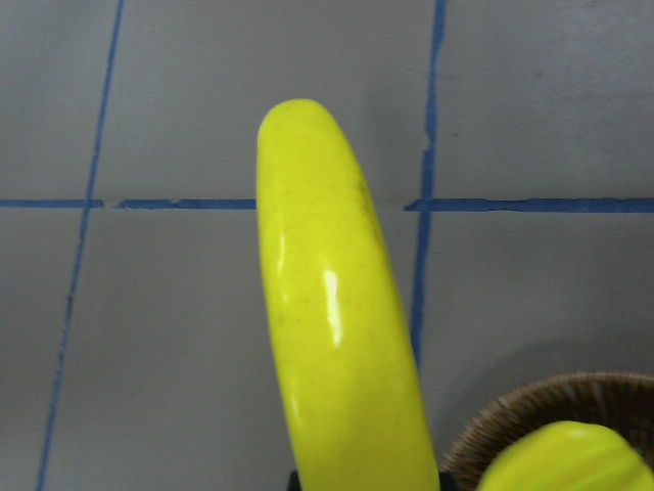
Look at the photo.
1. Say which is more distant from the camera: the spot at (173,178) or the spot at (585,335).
spot at (173,178)
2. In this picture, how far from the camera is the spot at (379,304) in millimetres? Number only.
137
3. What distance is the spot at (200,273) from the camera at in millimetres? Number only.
465
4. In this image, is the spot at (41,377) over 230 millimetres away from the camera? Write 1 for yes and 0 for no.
1
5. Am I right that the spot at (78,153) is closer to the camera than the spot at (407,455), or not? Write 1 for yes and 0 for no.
0
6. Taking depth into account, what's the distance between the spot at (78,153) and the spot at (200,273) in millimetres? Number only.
250
